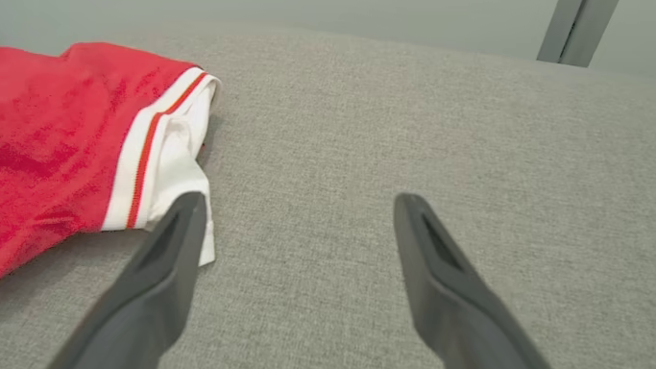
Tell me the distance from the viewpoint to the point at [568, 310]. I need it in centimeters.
20.6
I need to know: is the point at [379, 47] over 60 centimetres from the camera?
no
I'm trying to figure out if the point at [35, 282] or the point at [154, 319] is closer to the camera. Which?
point at [154, 319]
